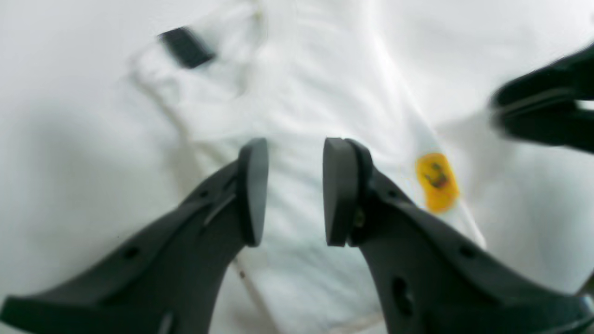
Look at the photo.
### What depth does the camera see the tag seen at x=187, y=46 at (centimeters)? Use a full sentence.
From the viewpoint of this photo, the tag seen at x=187, y=46 is 20.8 cm away.

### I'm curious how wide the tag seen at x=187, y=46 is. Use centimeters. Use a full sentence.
The width of the tag seen at x=187, y=46 is 2.5 cm.

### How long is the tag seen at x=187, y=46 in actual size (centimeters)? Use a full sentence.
At full length, the tag seen at x=187, y=46 measures close to 4.1 cm.

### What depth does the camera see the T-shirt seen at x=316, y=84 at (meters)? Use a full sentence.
The estimated depth of the T-shirt seen at x=316, y=84 from the camera is 0.208 m.

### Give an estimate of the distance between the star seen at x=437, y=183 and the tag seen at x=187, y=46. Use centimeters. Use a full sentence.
Taking depth into account, the star seen at x=437, y=183 and the tag seen at x=187, y=46 are 23.5 cm apart.

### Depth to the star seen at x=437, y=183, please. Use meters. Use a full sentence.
The star seen at x=437, y=183 is at a depth of 0.206 m.

